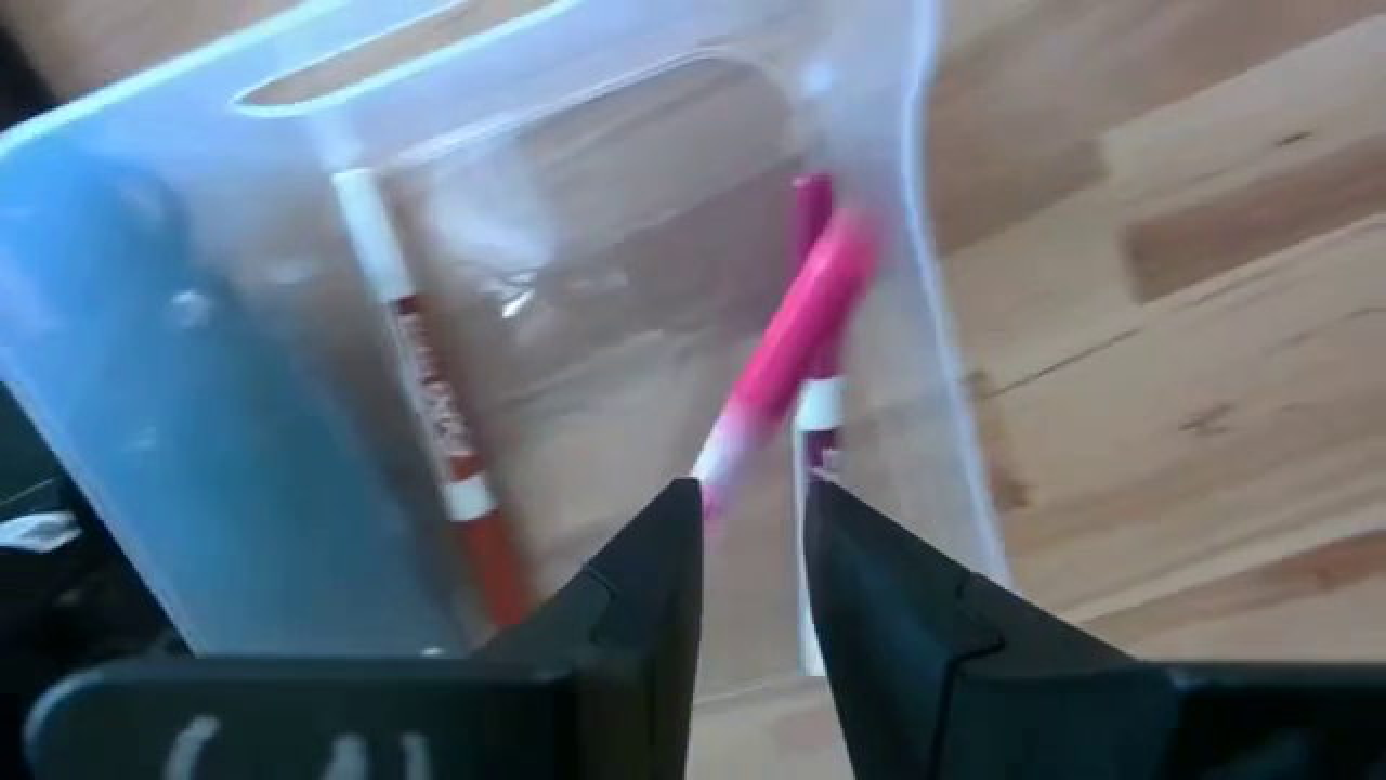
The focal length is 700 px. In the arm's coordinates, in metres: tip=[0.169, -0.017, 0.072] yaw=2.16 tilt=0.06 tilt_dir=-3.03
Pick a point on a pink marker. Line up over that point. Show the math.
Pink marker: pixel (785, 356)
Where the gripper would land: (730, 384)
Gap right in the image ≈ 0.009 m
Gap up in the image ≈ 0.014 m
Image right, in the arm's axes = (cos(yaw), sin(yaw)) = (cos(2.16), sin(2.16)) = (-0.556, 0.831)
Image up, in the arm's axes = (-sin(yaw), cos(yaw)) = (-0.831, -0.556)
Move = gap right × image right + gap up × image up = 0.009 × (-0.556, 0.831) + 0.014 × (-0.831, -0.556) = (-0.017, 0.000) m
New position = tip + move = (0.169, -0.017) + (-0.017, 0.000) = (0.152, -0.017) m
Distance to move = √((-0.017)² + 0.000²) = 0.017 m
Lined up already (within 0.02 m)? 0.017 < 0.02, so yes
